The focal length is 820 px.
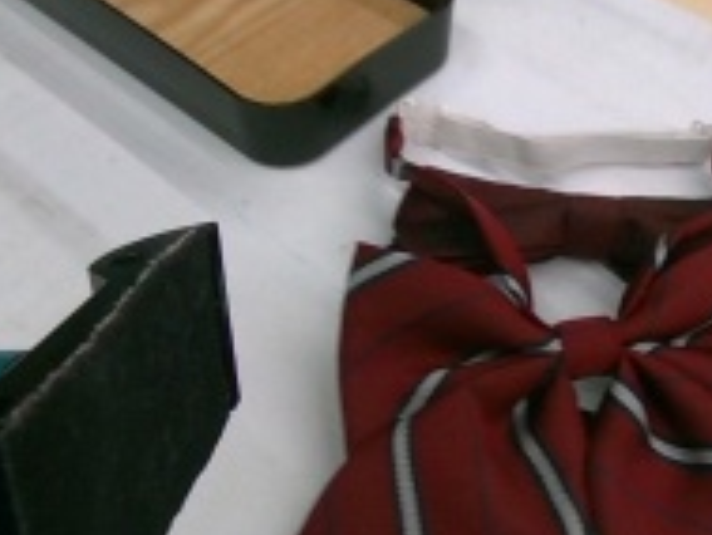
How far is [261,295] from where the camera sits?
25.6 centimetres

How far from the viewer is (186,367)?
0.089 metres

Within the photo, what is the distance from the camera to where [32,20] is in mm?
337

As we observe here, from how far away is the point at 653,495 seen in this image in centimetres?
19.2

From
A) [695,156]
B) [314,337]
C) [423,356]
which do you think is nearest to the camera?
[423,356]

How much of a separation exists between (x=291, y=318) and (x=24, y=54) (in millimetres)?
159

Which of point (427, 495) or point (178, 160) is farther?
point (178, 160)

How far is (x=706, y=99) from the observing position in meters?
0.300

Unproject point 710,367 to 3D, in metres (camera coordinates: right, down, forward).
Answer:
(0.094, 0.027, 0.206)

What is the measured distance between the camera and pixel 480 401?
20.5 cm

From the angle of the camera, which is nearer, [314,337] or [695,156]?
[314,337]

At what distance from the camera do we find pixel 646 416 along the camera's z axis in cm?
20.6

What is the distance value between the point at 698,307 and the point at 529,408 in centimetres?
5.3

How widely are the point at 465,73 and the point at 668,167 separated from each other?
0.284ft

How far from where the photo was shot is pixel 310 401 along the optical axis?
0.234 meters

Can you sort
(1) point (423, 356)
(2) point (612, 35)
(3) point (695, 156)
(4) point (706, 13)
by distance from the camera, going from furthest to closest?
1. (4) point (706, 13)
2. (2) point (612, 35)
3. (3) point (695, 156)
4. (1) point (423, 356)

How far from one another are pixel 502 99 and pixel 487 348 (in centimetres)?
12.5

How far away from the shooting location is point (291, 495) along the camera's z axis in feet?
0.714

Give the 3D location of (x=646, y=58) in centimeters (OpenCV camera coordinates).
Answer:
(11.8, -8.5, 31.6)

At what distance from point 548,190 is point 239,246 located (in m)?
0.099

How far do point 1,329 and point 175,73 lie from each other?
9.7 cm

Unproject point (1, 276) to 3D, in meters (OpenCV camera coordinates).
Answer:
(-0.103, 0.002, 0.264)
